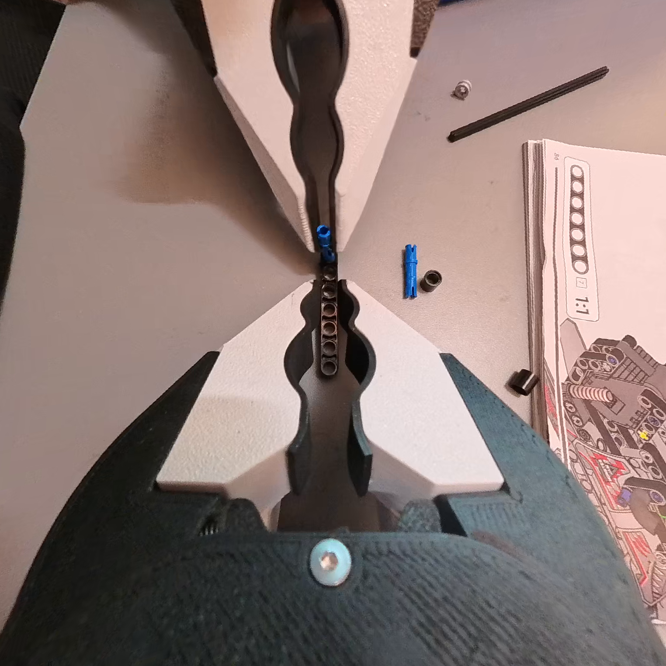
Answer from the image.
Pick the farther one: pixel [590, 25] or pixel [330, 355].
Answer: pixel [590, 25]
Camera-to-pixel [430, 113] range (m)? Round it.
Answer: 0.18
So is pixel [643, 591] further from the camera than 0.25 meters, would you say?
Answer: No
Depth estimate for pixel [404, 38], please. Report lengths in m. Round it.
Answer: 0.10
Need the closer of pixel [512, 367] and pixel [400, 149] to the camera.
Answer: pixel [512, 367]
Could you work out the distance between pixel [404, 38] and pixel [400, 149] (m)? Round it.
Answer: 0.08
